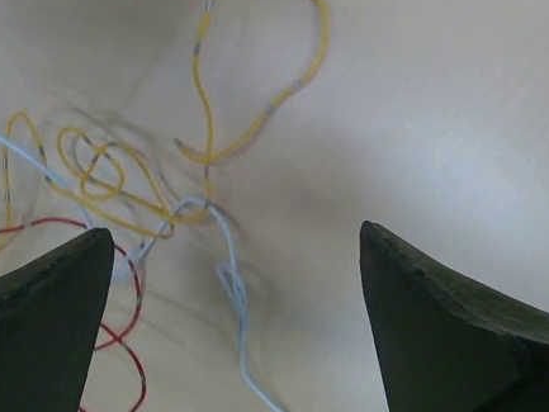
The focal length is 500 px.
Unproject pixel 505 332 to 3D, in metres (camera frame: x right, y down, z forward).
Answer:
(0.032, 0.017, 0.072)

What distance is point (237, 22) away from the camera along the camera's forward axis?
0.18 metres

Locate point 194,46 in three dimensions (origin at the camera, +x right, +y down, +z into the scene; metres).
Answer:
(-0.030, -0.061, 0.185)

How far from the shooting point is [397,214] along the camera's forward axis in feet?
0.64

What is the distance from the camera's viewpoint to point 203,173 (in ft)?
0.63

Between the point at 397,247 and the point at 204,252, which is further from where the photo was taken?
the point at 204,252

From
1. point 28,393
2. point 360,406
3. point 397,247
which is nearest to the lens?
point 28,393

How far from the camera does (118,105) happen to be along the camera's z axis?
19.0 centimetres

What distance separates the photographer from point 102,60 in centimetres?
18.7

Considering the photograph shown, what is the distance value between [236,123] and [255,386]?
0.11m

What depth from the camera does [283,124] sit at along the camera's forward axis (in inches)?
7.45

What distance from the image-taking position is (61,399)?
110 millimetres

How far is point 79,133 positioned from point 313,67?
9.5 centimetres

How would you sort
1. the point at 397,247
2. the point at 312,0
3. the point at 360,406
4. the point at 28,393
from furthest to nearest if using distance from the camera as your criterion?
the point at 360,406, the point at 312,0, the point at 397,247, the point at 28,393

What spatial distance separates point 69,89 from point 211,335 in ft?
0.37

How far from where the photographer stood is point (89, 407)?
0.21m

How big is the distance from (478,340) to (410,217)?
0.12 metres

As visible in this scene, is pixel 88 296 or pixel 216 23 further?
pixel 216 23

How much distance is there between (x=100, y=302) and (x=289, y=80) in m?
0.10

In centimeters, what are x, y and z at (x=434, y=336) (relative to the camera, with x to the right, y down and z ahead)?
(2.8, 2.3, 9.1)

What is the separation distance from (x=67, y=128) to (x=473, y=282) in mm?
158

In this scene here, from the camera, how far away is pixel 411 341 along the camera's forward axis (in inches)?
4.13

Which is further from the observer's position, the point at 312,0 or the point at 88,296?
the point at 312,0
